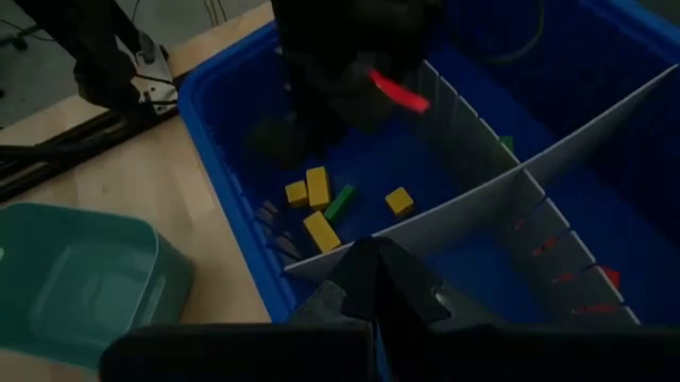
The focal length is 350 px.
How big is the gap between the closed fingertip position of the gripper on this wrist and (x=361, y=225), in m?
0.402

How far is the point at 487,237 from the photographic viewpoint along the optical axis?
462 millimetres

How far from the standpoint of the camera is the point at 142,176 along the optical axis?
0.614 m

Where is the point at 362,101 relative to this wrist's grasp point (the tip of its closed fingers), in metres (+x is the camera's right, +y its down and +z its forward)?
(0.009, -0.105, 0.216)

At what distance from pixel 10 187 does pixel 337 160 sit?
1.977 ft

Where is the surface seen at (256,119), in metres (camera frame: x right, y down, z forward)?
(-0.123, -0.105, 0.494)

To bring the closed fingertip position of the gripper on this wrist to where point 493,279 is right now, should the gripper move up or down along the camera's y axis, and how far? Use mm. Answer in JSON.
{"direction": "down", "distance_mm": 93}

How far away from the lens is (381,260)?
87 mm

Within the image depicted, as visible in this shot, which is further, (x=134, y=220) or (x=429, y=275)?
(x=134, y=220)

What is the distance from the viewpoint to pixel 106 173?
2.059 feet

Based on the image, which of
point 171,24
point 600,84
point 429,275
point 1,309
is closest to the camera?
point 429,275

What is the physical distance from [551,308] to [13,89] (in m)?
2.652

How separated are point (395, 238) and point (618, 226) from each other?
1.030 ft

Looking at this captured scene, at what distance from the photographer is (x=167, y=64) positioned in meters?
0.727

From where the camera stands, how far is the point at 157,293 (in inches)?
16.80

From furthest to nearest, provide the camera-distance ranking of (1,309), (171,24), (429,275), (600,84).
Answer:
(171,24) > (1,309) > (600,84) > (429,275)

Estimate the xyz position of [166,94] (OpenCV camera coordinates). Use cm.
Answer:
(-33.6, -18.7, 65.5)

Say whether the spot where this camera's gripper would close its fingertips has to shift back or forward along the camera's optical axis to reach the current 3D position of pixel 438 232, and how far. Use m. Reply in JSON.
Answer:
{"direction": "forward", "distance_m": 0.268}

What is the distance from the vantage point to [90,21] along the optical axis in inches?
16.81

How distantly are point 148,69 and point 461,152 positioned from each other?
63.4 cm

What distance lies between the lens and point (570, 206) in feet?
1.484

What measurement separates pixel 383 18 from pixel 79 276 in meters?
0.595

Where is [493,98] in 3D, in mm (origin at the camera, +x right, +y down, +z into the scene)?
(235, -147, 532)

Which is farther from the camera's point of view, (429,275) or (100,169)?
(100,169)

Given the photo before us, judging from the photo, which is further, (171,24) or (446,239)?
(171,24)

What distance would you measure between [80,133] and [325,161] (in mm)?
493

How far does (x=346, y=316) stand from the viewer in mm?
60
